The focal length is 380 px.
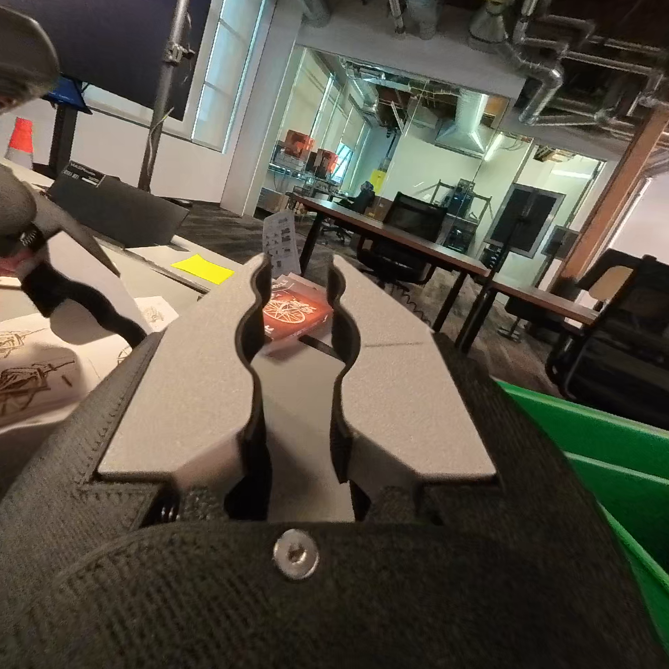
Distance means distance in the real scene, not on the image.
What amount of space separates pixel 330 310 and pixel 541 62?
4892 millimetres

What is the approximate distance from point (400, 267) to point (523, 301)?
3.037 feet

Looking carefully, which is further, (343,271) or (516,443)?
(343,271)

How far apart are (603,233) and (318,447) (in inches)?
201.27

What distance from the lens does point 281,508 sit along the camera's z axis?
0.688ft

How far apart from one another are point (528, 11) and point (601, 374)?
3366mm

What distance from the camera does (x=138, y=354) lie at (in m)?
0.086

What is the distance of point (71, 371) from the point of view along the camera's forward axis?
8.54 inches

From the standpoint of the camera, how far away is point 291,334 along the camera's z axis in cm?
38.3

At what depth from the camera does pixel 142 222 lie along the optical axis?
0.549 metres

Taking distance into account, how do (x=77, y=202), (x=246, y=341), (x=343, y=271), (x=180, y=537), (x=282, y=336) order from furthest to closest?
(x=77, y=202) > (x=282, y=336) > (x=343, y=271) > (x=246, y=341) > (x=180, y=537)

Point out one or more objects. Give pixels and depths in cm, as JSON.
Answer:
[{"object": "booklet", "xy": [11, 378], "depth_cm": 19.3}]

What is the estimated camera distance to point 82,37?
1.354 metres

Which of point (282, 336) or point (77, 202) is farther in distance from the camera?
point (77, 202)

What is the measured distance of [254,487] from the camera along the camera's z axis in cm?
21.3

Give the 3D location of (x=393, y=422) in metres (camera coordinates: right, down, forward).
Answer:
(0.011, 0.016, 0.076)

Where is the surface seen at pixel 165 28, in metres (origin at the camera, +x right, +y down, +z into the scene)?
(-0.847, -1.531, 1.658)

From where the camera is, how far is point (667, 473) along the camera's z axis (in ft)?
0.756
